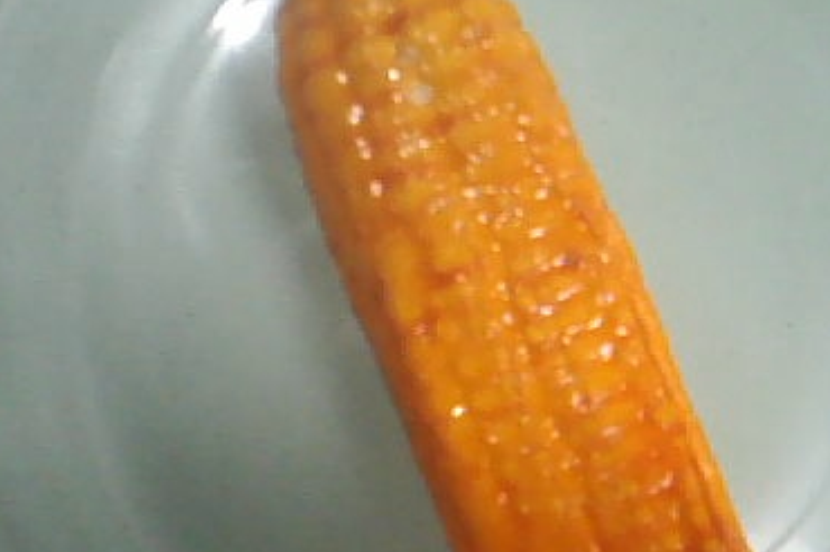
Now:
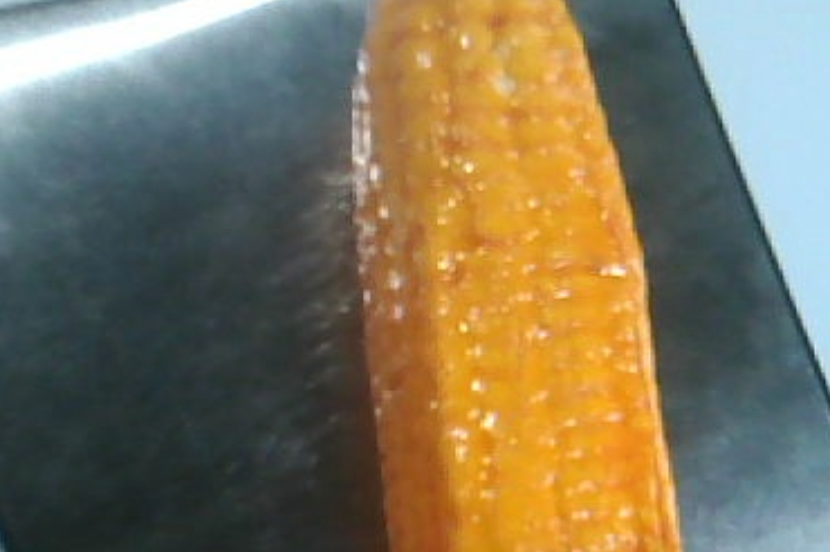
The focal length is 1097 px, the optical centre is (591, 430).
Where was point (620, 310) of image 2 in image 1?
moved
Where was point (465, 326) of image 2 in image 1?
moved
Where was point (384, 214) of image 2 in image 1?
moved
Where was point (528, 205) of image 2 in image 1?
moved
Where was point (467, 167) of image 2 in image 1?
moved
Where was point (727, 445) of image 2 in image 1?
out of view
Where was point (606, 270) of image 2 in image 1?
moved
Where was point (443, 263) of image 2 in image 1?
moved
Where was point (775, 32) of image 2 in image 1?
out of view
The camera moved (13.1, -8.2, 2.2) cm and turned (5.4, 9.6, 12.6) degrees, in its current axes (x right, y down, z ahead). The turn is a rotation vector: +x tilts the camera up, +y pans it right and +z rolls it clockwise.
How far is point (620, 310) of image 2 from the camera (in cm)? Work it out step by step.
Match in image 1: it moved, so can't triangulate
Estimated depth ≈ 15.4 cm
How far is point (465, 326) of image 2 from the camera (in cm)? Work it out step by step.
Match in image 1: it moved, so can't triangulate
Estimated depth ≈ 14.7 cm
